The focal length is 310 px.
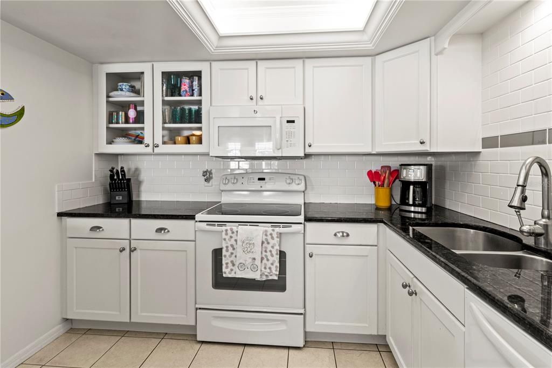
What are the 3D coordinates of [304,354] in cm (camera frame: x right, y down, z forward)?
(19, 114, 205)

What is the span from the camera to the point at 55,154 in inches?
87.7

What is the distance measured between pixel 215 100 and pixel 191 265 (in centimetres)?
131

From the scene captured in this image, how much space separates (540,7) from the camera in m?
1.47

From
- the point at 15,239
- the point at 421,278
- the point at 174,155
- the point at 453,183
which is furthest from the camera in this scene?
the point at 174,155

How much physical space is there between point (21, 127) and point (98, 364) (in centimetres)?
158

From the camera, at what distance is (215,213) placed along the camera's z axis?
7.22 feet

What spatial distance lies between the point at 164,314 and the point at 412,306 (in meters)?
1.67

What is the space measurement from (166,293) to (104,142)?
1392 millimetres

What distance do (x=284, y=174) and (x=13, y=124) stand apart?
190cm

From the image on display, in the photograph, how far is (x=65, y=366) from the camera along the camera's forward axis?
192 cm

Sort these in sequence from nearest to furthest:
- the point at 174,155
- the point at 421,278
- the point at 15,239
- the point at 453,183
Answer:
the point at 421,278 < the point at 15,239 < the point at 453,183 < the point at 174,155

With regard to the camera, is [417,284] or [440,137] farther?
[440,137]

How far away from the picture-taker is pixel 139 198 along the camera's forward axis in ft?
9.57

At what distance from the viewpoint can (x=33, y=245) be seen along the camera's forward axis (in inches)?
81.4

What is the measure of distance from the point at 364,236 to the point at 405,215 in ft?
1.15

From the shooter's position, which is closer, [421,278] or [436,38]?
[421,278]

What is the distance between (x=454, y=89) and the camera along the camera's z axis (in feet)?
6.61

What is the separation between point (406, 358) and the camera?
1639mm

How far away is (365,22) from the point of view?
2061mm

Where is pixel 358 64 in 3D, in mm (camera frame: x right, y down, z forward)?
(646, -932, 2391)

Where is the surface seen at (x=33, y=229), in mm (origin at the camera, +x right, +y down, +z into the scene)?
(-1636, 307, 2062)

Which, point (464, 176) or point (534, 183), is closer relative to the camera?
point (534, 183)
